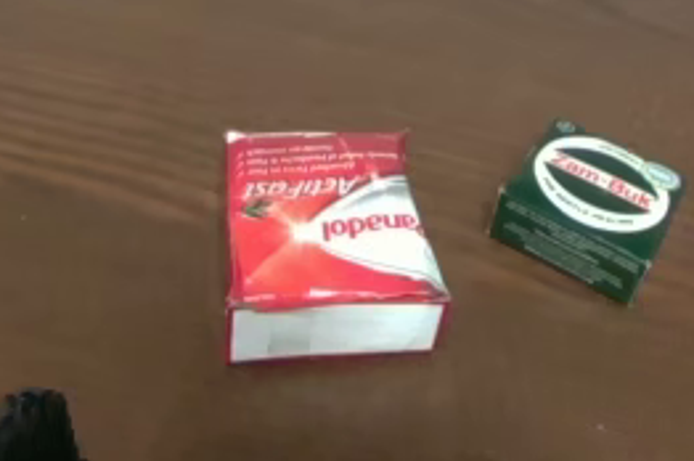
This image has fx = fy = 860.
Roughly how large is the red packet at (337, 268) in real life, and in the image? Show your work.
True span ≈ 8.0 cm
Edges: (335, 134), (339, 354)
Span in pixels = √((339 − 335)² + (354 − 134)²) = 220 px
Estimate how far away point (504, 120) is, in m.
0.410
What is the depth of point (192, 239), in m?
0.317
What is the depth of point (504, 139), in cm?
39.9
